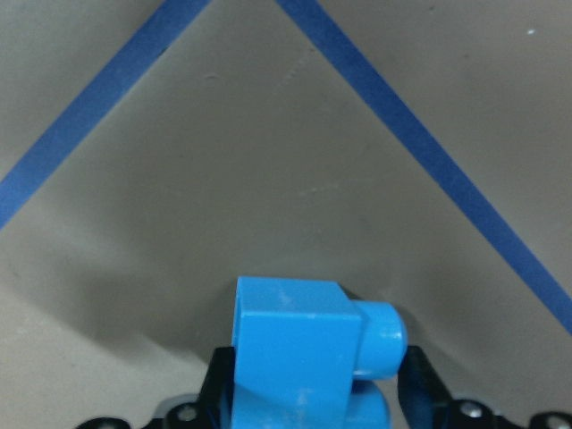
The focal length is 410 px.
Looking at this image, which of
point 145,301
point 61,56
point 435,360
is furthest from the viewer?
point 435,360

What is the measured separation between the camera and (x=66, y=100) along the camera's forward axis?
0.428 feet

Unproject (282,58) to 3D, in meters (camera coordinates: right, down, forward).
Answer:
(-0.002, -0.051, 0.136)

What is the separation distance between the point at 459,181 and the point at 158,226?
0.11 metres

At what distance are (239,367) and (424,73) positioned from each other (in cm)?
11.4

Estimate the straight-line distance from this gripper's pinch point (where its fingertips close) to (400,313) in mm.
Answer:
37

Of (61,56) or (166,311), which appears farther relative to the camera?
(166,311)

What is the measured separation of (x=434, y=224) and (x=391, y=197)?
0.069 ft

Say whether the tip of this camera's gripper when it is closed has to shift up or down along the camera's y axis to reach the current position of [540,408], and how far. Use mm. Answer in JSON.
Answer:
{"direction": "down", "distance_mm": 28}

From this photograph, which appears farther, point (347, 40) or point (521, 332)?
point (521, 332)

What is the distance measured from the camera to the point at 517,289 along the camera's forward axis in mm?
167

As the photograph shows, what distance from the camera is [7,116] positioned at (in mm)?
129

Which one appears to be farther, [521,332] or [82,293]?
[521,332]

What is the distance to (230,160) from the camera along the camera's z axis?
141 millimetres

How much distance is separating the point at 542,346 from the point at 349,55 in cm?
14.5

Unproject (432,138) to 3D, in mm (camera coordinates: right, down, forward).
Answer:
(51, -27, 149)

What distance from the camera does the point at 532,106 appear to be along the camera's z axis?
0.15 meters

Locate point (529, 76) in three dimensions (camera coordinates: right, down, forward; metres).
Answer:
(0.087, -0.050, 0.149)

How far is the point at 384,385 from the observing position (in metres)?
0.13

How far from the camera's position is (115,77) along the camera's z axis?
0.13m

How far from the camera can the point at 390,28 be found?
139 mm

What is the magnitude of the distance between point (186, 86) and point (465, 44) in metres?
0.10

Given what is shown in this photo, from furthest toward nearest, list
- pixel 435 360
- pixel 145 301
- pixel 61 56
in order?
pixel 435 360 > pixel 145 301 > pixel 61 56

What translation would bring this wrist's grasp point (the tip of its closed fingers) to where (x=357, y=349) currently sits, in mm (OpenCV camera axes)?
(9, -17, -35)

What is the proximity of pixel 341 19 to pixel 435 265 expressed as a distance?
9.6cm

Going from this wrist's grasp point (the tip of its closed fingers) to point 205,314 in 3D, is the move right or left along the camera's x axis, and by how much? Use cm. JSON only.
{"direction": "left", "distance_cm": 4.3}

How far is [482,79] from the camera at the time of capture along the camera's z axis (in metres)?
0.15
